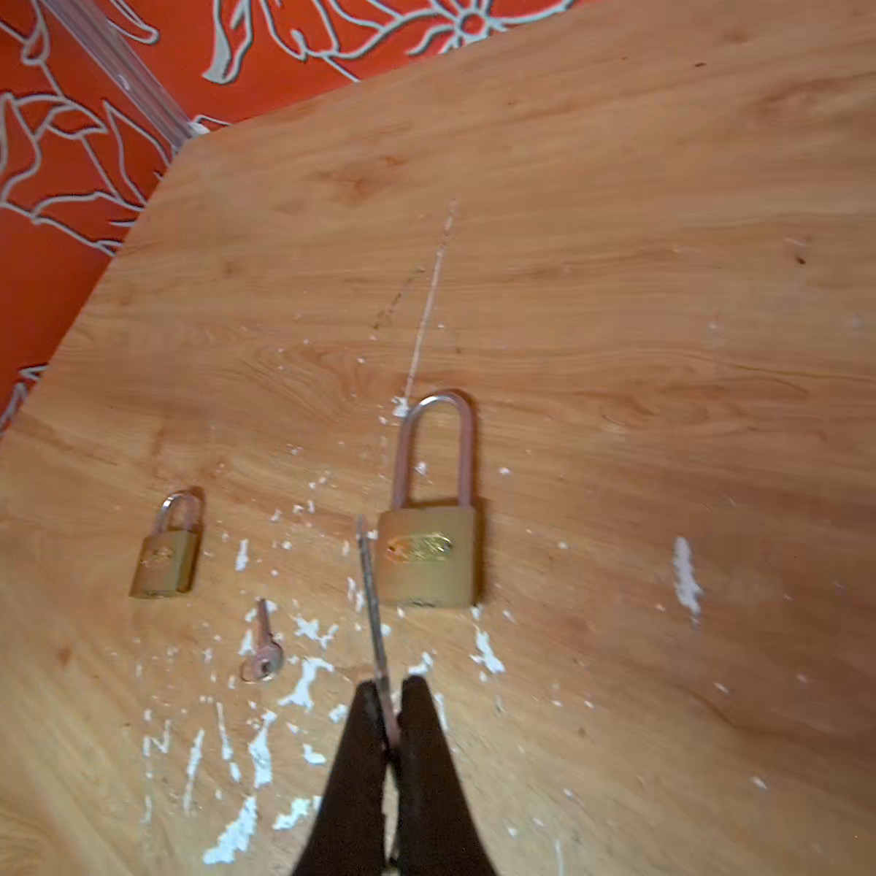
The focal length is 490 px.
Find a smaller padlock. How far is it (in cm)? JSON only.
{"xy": [163, 561], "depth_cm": 34.0}
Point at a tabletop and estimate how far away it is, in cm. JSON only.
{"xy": [694, 304], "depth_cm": 25.1}
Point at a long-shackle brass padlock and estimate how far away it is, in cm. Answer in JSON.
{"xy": [429, 557], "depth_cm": 24.5}
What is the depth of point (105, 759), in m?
0.310
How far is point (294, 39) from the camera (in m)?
0.576
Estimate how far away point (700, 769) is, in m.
0.176
